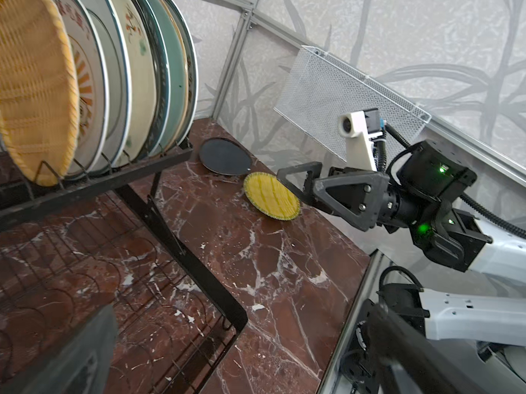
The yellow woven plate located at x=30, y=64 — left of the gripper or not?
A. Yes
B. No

A

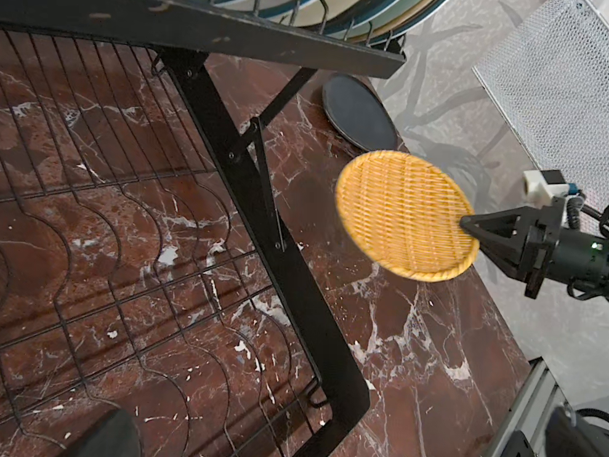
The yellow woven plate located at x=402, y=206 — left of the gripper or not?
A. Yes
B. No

B

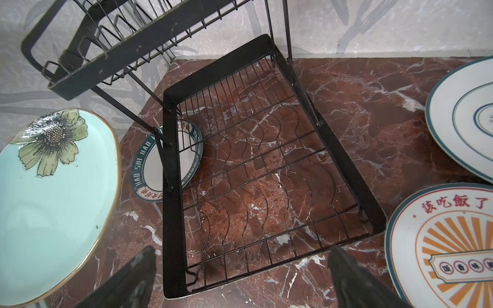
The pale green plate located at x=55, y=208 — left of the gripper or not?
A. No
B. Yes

B

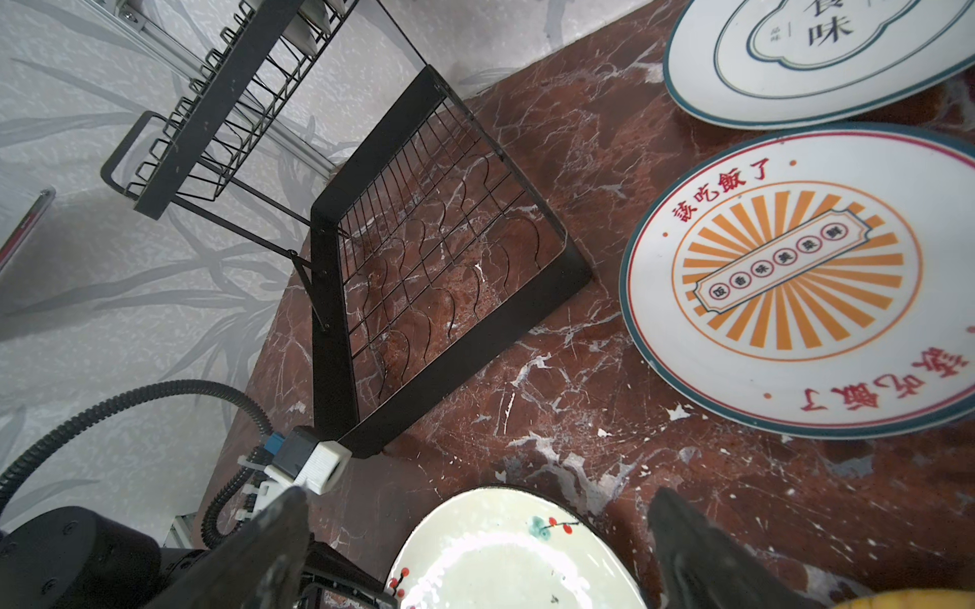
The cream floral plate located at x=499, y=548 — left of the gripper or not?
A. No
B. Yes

A

